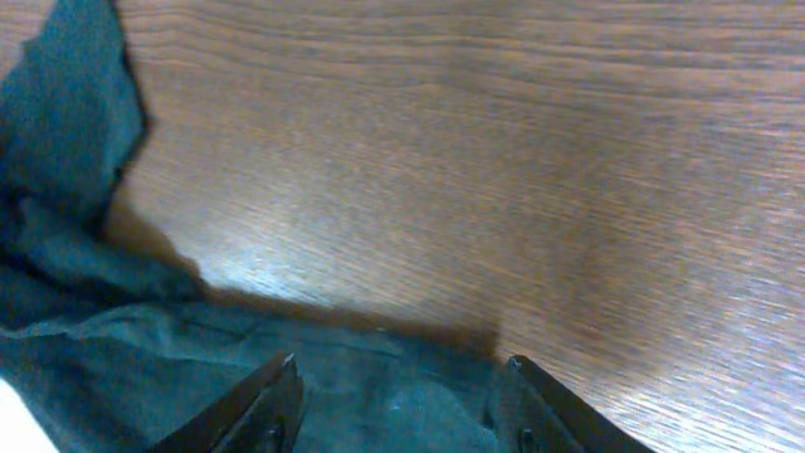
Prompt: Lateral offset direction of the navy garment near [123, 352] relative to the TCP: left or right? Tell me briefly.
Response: Looks like left.

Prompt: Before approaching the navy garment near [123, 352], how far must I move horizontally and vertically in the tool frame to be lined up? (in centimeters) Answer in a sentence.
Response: Shift 13.0 centimetres to the left and 6.3 centimetres down.

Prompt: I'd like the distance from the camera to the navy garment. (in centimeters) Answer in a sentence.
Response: Its depth is about 19.0 centimetres.

